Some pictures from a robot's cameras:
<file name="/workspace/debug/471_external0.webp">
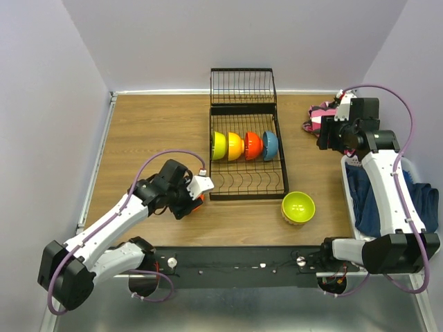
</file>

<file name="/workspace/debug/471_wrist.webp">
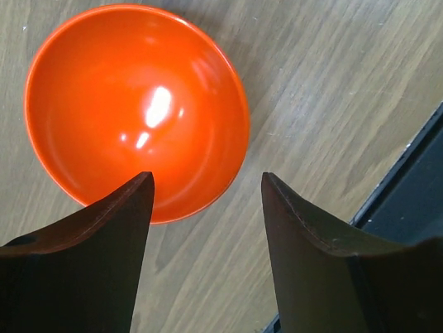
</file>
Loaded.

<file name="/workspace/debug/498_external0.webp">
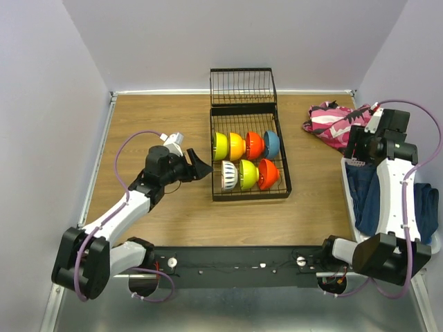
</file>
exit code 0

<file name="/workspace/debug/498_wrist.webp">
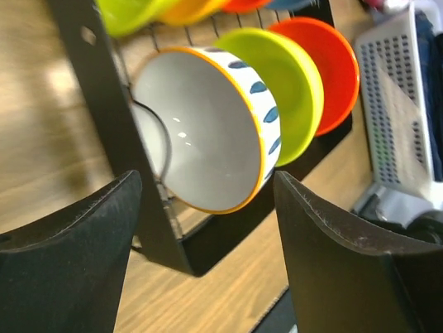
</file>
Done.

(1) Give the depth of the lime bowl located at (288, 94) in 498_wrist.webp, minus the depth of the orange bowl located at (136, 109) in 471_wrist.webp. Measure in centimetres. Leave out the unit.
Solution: 4.5
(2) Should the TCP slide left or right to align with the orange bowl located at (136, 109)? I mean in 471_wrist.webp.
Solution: left
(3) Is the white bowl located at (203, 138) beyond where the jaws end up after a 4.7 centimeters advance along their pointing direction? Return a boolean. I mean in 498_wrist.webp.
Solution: true
